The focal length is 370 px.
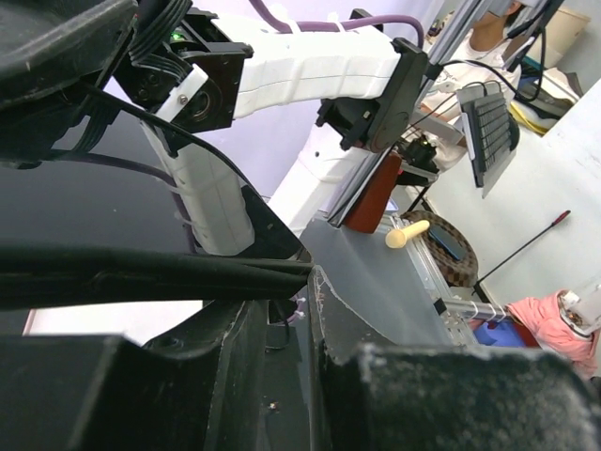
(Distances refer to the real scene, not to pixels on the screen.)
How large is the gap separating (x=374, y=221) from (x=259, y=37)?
0.691 m

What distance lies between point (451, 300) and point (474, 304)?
0.069m

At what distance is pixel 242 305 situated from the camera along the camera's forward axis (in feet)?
0.326

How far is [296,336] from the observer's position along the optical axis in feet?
0.257

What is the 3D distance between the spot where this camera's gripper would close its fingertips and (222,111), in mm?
150

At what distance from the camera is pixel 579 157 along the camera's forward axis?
204.0 cm

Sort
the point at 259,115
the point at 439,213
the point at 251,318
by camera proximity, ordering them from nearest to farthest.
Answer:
the point at 251,318 < the point at 259,115 < the point at 439,213

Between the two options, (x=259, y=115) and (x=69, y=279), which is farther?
(x=259, y=115)

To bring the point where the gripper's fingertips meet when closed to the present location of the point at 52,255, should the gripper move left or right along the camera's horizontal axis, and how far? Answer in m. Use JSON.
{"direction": "left", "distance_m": 0.036}

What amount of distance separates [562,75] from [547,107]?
27.4cm

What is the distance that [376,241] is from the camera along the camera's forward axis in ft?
3.032

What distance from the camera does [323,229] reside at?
0.868 meters

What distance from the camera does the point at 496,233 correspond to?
2.395 m

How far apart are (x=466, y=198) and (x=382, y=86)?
2.538 metres

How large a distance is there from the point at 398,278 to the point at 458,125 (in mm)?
368

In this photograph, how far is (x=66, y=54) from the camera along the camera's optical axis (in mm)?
85

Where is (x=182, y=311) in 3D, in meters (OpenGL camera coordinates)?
(-0.179, -0.126, -0.569)

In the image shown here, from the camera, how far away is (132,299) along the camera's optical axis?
7.5 centimetres

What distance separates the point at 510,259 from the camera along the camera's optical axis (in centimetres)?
228.5

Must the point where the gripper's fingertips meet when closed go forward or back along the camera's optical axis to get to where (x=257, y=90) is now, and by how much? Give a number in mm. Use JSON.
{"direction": "forward", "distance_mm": 122}

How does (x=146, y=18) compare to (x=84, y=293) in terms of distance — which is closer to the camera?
(x=84, y=293)

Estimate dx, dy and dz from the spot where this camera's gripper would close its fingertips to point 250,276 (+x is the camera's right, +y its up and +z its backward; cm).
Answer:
(-0.8, 0.4, 4.6)

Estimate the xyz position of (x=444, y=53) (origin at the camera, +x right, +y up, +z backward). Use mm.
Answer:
(263, 318, -659)

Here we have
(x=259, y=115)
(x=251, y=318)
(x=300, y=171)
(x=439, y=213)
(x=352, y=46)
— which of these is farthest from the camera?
(x=439, y=213)

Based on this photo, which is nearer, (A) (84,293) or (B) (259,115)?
(A) (84,293)

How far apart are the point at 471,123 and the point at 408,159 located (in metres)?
0.852

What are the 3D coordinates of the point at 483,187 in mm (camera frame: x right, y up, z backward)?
(322, 74, -639)
